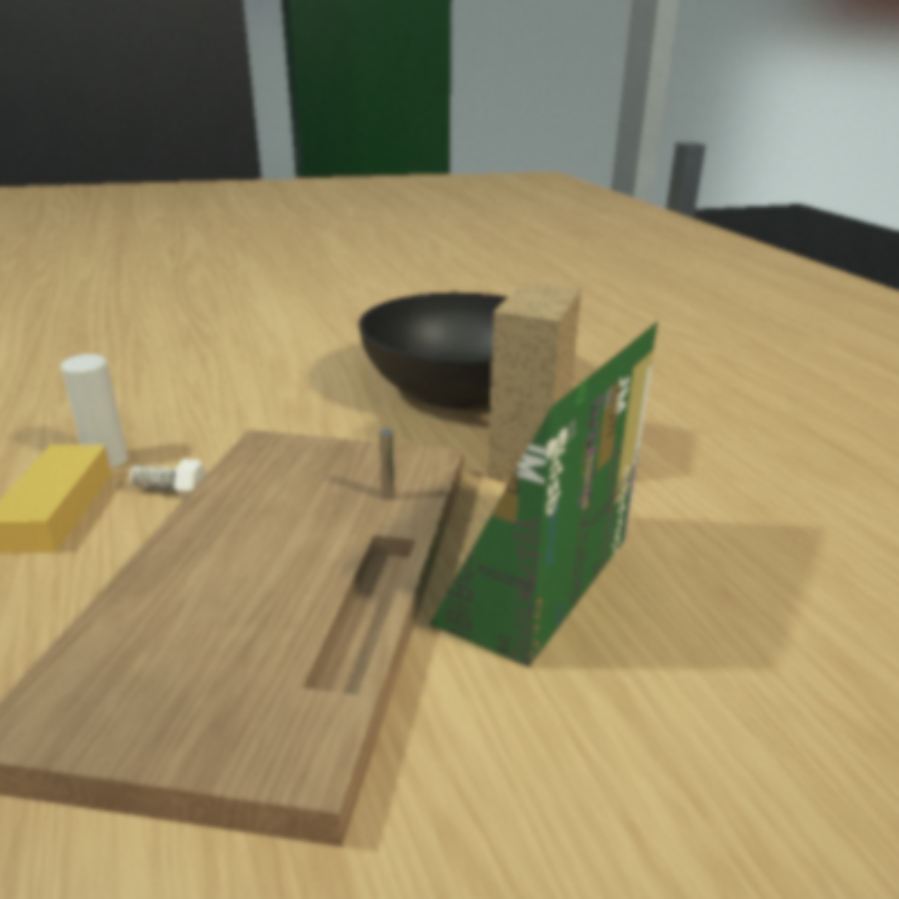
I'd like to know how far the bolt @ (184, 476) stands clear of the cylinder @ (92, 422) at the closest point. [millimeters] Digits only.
24
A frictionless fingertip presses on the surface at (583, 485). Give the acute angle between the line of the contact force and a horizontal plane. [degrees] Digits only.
0
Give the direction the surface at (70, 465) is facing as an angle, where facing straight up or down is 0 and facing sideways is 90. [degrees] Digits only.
1
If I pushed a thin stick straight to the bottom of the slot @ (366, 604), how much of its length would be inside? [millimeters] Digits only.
10
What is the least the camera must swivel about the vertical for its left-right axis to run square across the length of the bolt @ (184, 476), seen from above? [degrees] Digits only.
85
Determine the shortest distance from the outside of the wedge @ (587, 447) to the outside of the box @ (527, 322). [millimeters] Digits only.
20
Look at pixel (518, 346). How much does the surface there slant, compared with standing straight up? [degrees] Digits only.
0
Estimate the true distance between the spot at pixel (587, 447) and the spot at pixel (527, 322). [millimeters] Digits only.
99
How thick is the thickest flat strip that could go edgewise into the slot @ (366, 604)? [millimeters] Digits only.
18
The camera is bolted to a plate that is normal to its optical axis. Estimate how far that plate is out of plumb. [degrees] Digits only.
28
